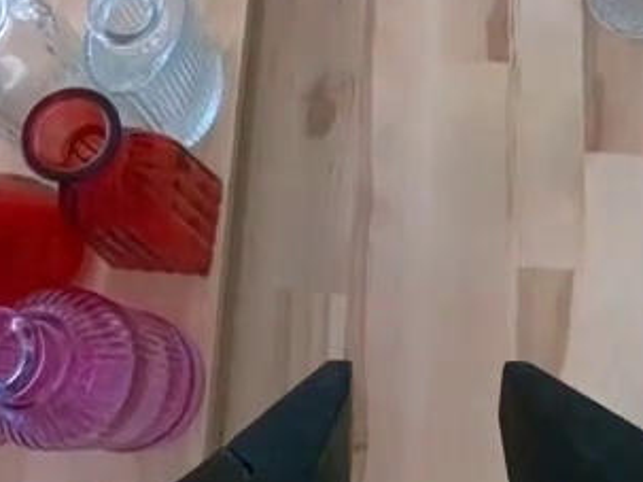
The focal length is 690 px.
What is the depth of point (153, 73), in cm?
30.0
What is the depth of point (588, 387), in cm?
36.9
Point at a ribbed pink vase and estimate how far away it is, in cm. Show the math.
Location: (75, 366)
Endpoints: (75, 289), (75, 449)
Size in pixels = 449 - 289 = 160 px
Physical size ≈ 5.8 cm
Depth = focal length * physical size / size in pixels = 690 * 5.8 / 160 = 25.0 cm
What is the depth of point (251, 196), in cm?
40.3
